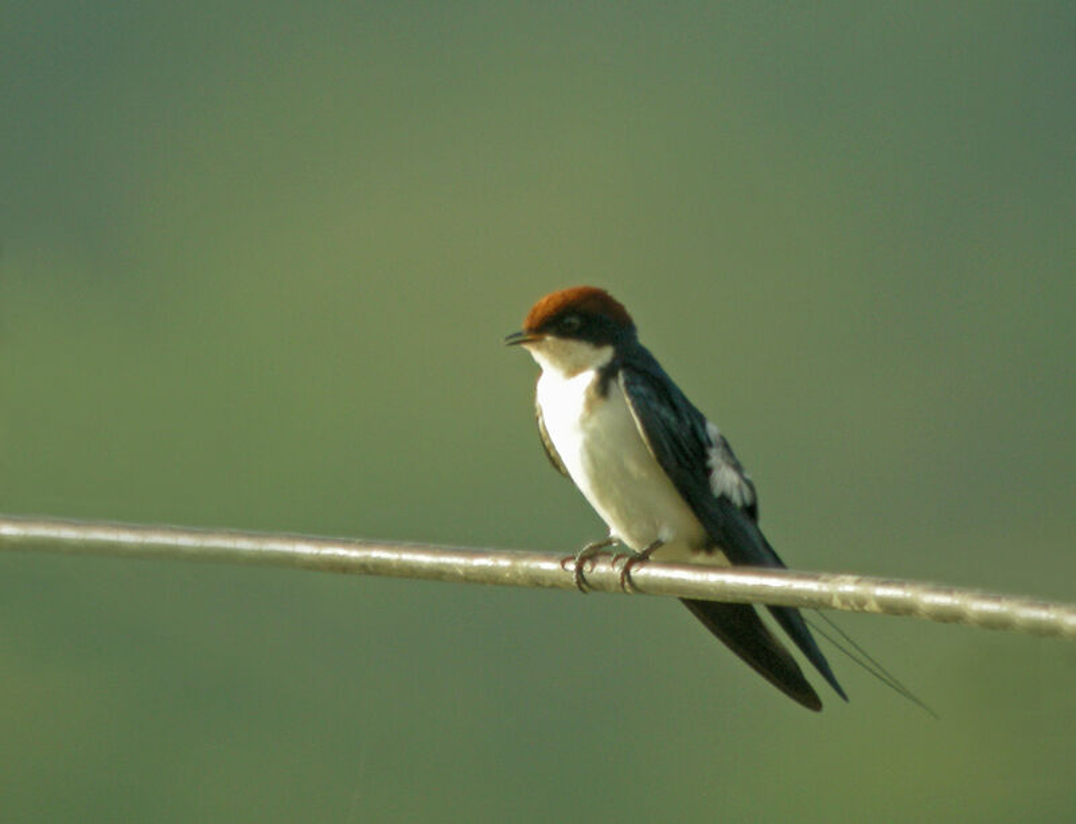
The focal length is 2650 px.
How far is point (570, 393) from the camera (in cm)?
66.3
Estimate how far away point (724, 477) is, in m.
0.66
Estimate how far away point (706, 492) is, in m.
0.65
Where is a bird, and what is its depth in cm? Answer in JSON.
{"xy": [654, 472], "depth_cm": 66.1}
